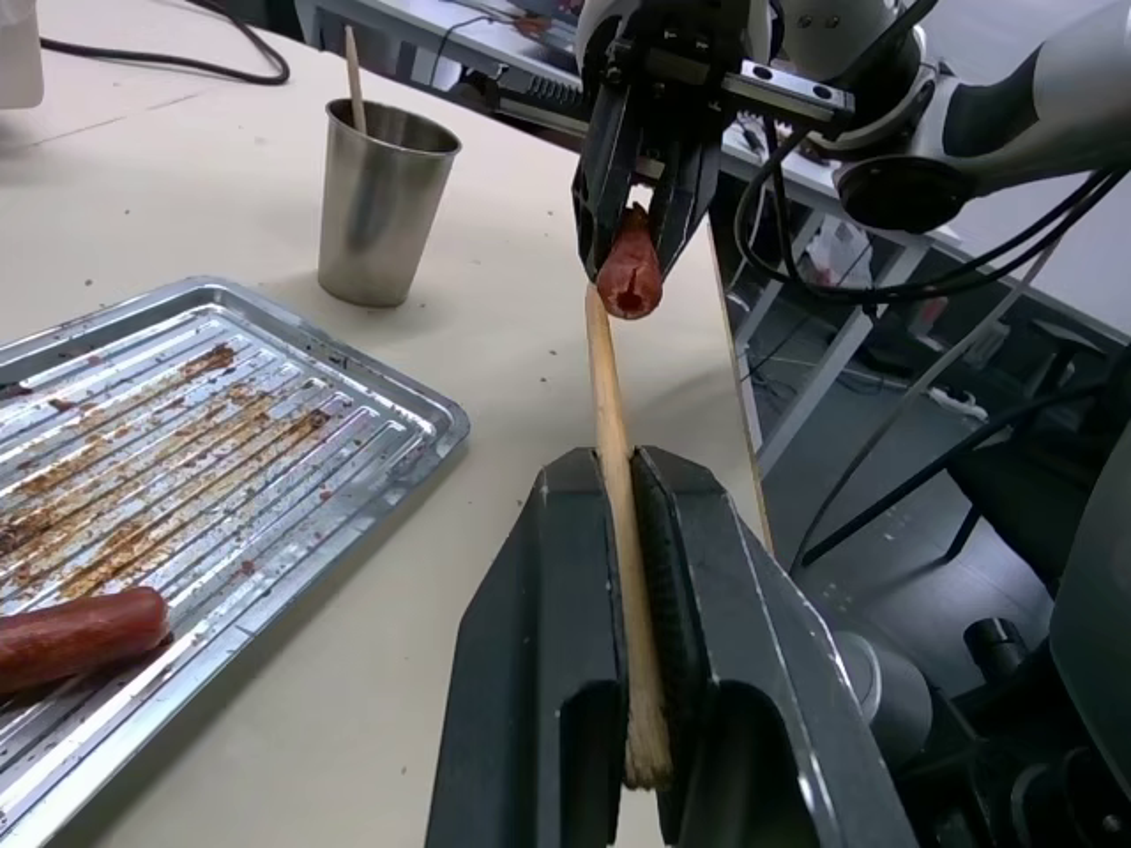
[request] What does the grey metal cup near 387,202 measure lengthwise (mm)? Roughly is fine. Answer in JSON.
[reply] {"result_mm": 102}
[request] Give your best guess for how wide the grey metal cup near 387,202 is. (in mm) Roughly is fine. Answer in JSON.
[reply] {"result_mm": 55}
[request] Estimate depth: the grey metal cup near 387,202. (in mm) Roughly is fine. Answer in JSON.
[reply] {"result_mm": 329}
